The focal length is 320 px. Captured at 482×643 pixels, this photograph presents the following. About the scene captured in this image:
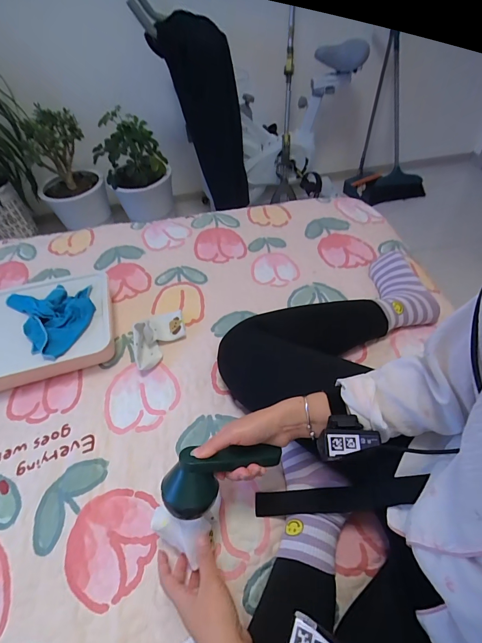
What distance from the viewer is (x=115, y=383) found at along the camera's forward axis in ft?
2.065

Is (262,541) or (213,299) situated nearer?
(262,541)

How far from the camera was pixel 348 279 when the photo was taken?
2.558 ft

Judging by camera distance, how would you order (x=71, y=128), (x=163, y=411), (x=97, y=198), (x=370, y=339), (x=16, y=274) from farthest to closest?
(x=97, y=198), (x=71, y=128), (x=16, y=274), (x=370, y=339), (x=163, y=411)

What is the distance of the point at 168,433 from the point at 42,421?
9.45 inches

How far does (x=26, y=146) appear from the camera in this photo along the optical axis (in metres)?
1.286

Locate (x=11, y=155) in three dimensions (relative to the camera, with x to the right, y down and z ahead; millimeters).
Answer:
(-933, -676, 1296)

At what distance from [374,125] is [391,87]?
225 mm

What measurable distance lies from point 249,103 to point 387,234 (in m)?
1.001

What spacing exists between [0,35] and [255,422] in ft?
5.220

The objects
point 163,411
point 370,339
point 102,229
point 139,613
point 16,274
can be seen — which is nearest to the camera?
point 139,613

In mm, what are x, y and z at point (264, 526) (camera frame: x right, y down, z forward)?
(35, 307, 476)

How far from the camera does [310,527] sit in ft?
1.454

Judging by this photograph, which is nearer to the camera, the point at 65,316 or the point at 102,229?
the point at 65,316

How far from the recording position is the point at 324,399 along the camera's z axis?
41.5 centimetres

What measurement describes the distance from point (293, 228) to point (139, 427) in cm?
66.8

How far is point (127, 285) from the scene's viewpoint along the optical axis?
79.8cm

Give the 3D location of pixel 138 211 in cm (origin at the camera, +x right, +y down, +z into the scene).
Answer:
(-51.5, -55.6, 160.4)

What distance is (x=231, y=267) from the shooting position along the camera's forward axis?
815 millimetres

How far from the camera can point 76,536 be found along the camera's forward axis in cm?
47.4

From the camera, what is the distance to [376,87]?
190.5 cm

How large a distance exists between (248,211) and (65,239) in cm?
53.6
